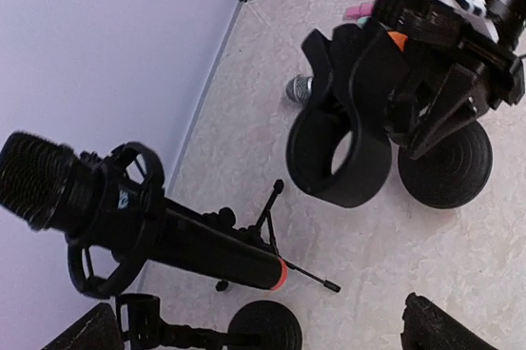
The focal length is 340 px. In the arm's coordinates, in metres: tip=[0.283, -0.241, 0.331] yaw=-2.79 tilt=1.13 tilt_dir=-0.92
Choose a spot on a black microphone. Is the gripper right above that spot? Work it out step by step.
Black microphone: at (86, 196)
Where the gripper would land: (411, 330)
Offset right in the picture ≈ -0.094 m
Offset up in the picture ≈ 0.062 m
Picture right, in the arm's axes = (cos(yaw), sin(yaw)) = (cos(-2.79), sin(-2.79)) = (-0.939, -0.344)
Picture up, in the arm's axes = (-sin(yaw), cos(yaw)) = (0.344, -0.939)
Move = offset right × picture right + offset up × picture up = -0.094 × (-0.939, -0.344) + 0.062 × (0.344, -0.939) = (0.110, -0.026) m
New position = tip + move = (0.283, -0.241) + (0.110, -0.026) = (0.393, -0.267) m
Distance to move = √(0.110² + (-0.026)²) = 0.113 m
Lined up (within 0.02 m)? 0.113 ≥ 0.02, so no
